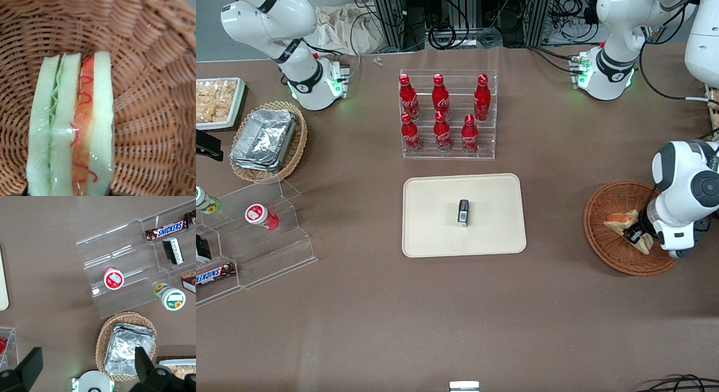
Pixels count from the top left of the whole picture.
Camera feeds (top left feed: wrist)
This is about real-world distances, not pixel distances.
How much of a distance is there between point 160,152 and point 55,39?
0.134 m

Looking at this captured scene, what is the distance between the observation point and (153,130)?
21.4cm

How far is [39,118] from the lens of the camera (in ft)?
0.457

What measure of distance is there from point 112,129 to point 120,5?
9.4cm

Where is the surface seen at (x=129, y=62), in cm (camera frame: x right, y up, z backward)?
(2.6, 2.9, -20.3)

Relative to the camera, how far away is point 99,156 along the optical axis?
0.127 metres

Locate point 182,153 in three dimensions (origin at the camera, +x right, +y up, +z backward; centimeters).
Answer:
(7.3, -4.8, -21.1)

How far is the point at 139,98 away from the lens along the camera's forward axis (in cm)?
20.8

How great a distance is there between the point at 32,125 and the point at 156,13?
110 mm

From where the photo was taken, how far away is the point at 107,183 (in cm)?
12.3

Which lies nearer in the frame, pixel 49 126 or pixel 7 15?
pixel 49 126

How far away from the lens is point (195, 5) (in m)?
0.205

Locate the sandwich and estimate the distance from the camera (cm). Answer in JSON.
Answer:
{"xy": [72, 127], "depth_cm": 13.1}

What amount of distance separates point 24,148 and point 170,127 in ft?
0.435

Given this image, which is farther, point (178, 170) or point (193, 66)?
point (178, 170)

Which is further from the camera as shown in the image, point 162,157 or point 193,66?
point 162,157

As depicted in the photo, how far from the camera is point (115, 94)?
20.9cm

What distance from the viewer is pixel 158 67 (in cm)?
19.9
